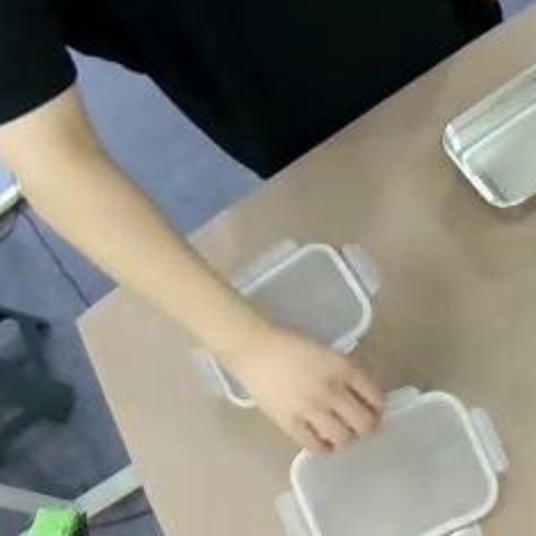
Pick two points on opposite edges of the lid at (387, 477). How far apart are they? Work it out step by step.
Real size ≈ 21.2 cm
Edges: (301, 514), (494, 432)
Apparent size = √((494 - 301)² + (514 - 432)²) = 210 px
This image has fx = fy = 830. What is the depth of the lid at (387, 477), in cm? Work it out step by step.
Distance from the camera = focal length · real size / apparent size = 830 · 21.2 / 210 = 83.8 cm
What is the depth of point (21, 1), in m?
0.684
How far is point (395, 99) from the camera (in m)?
0.967
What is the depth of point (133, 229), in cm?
75.2
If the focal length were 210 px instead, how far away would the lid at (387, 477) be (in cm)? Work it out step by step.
Distance from the camera = focal length · real size / apparent size = 210 · 21.2 / 210 = 21.2 cm
